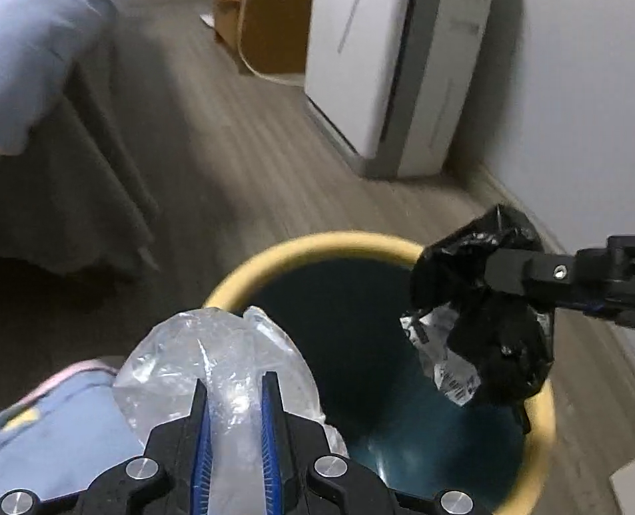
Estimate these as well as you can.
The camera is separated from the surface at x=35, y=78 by 212 mm.
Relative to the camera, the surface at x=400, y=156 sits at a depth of 883 mm.
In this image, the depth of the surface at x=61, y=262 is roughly 426 mm.
